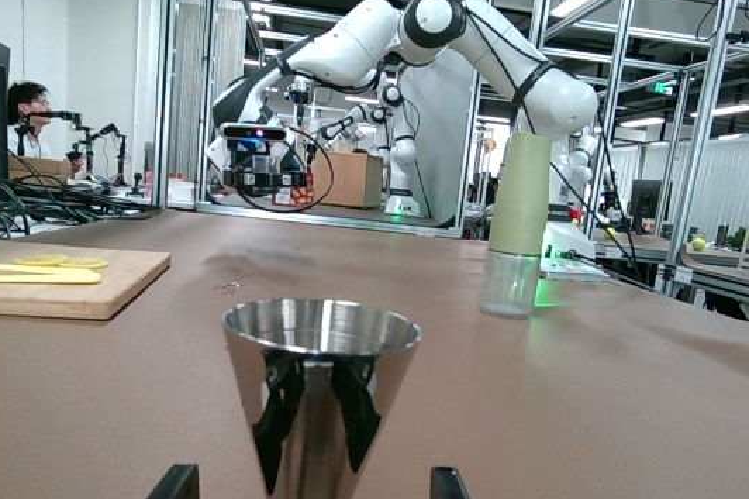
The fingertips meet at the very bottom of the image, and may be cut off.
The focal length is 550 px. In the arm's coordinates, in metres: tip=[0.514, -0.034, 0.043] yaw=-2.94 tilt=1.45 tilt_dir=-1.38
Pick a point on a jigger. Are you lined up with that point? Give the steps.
Jigger: at (321, 365)
Where the gripper would land if lowered vertically: (315, 487)
Offset right in the image ≈ 0.000 m
Offset up in the image ≈ -0.045 m (as if seen from straight overhead; perspective puts the point's pixel above the landing spot)
Image right, in the arm's axes = (cos(yaw), sin(yaw)) = (cos(-2.94), sin(-2.94)) = (-0.980, -0.200)
Image up, in the arm's axes = (-sin(yaw), cos(yaw)) = (0.200, -0.980)
Move = offset right × image right + offset up × image up = 0.000 × (-0.980, -0.200) + (-0.045) × (0.200, -0.980) = (-0.009, 0.044) m
New position = tip + move = (0.514, -0.034) + (-0.009, 0.044) = (0.505, 0.010) m
Length of the move = √((-0.009)² + 0.044²) = 0.045 m
Lined up (within 0.02 m)? 0.045 ≥ 0.02, so no
